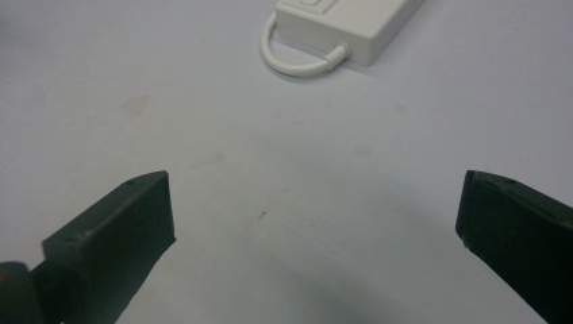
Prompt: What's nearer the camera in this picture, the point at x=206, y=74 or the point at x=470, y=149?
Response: point at x=470, y=149

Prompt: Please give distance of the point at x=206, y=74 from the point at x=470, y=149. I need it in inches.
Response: 7.5

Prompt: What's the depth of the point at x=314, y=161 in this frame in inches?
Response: 6.9

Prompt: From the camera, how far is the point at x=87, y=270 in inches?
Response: 2.3

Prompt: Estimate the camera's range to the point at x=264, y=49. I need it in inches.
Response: 9.0

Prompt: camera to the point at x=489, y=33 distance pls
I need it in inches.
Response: 8.6

